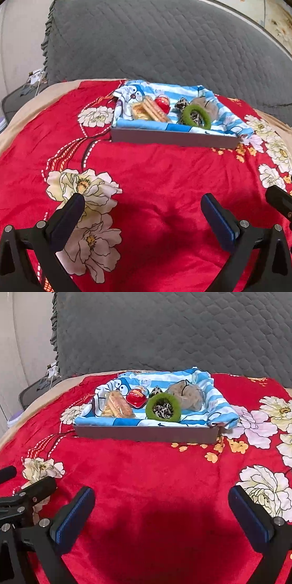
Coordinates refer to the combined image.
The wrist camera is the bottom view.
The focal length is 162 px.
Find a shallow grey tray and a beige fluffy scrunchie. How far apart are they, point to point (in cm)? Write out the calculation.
Shallow grey tray: pixel (145, 434), depth ≈ 29.9 cm
Beige fluffy scrunchie: pixel (187, 394), depth ≈ 34.2 cm
Offset across the image ≈ 12.5 cm
Depth offset = 34.2 - 29.9 = 4.3 cm
Total distance = √(offset across the image² + depth offset²) = √(12.5² + 4.3²) = 13.2 cm
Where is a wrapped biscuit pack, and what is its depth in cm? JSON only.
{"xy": [116, 407], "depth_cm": 33.6}
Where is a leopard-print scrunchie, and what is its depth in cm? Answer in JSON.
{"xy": [161, 412], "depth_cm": 33.5}
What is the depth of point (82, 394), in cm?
48.6
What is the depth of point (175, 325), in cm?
54.8
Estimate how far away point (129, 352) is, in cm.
64.4
